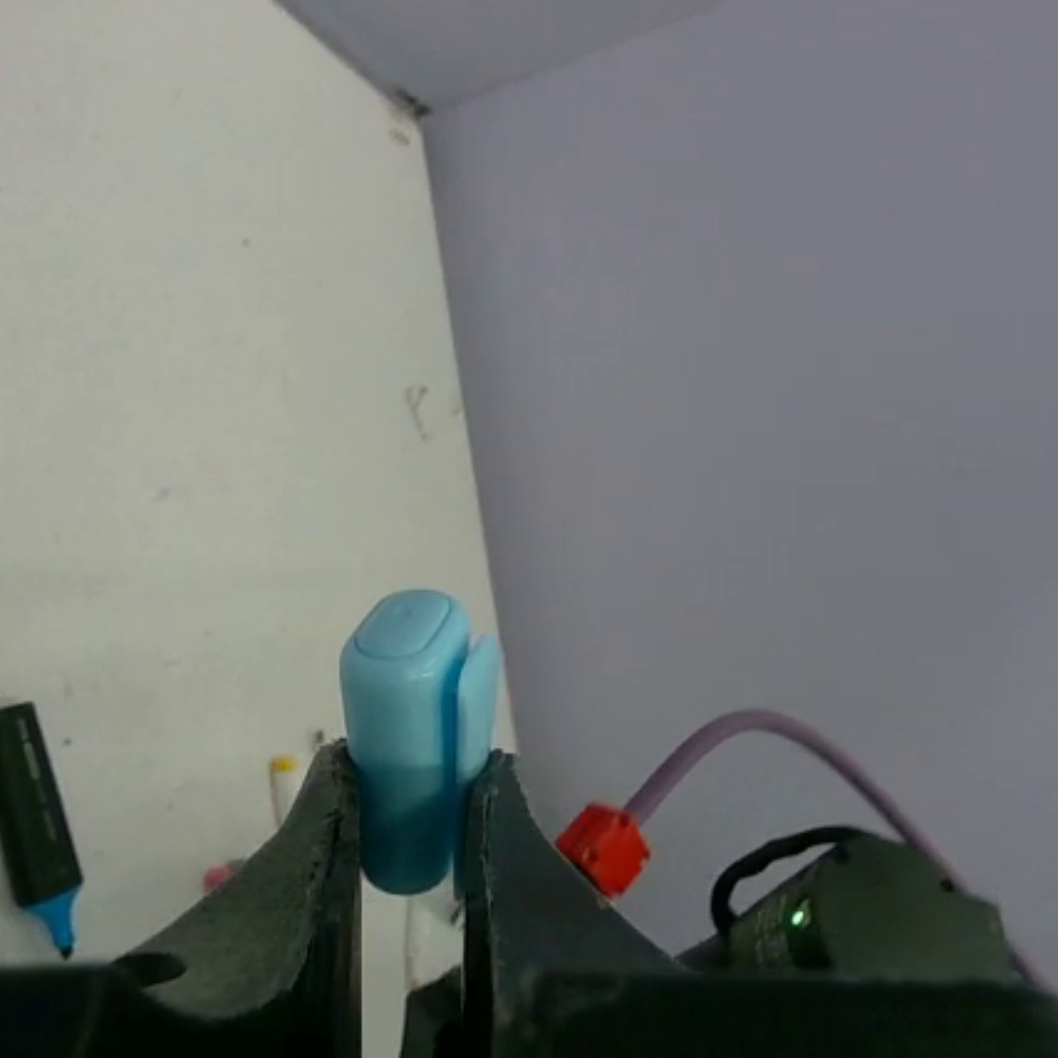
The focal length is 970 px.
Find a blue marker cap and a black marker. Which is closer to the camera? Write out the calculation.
Blue marker cap: pixel (415, 707), depth ≈ 12.8 cm
Black marker: pixel (28, 799), depth ≈ 35.8 cm
Comparison: 12.8 < 35.8
Closer to the camera: blue marker cap
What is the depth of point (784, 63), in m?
0.758
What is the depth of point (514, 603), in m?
0.862
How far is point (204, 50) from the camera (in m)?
0.558
